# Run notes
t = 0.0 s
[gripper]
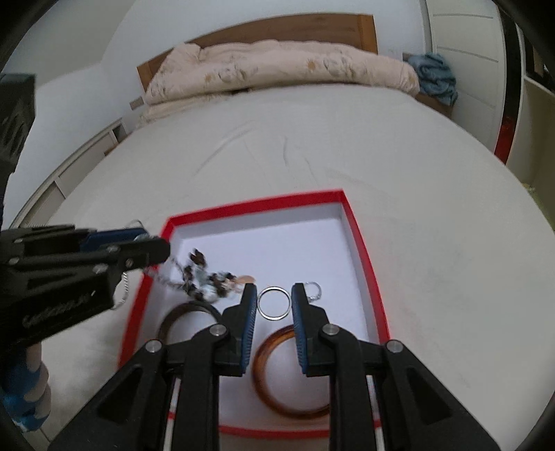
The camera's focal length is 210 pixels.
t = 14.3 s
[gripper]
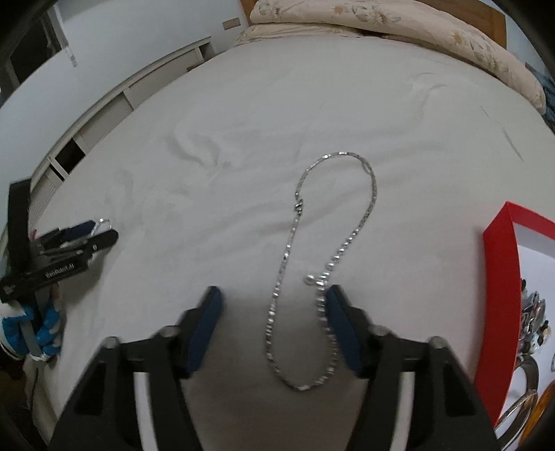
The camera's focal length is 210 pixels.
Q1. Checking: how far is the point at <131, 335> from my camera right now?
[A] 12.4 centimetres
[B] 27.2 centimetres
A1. [A]

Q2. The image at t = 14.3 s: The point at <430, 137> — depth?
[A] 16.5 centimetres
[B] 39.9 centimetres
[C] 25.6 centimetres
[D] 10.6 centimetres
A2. [A]

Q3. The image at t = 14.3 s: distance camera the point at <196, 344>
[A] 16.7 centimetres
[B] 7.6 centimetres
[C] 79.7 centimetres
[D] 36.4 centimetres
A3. [B]

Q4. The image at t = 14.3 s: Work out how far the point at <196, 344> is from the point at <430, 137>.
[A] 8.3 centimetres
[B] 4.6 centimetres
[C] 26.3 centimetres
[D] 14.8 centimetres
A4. [C]

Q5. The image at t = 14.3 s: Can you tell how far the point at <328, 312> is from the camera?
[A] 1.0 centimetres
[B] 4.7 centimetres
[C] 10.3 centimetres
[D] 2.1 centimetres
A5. [C]

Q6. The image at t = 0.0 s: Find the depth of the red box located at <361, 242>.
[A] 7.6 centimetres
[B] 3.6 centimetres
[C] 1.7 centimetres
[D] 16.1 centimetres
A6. [D]

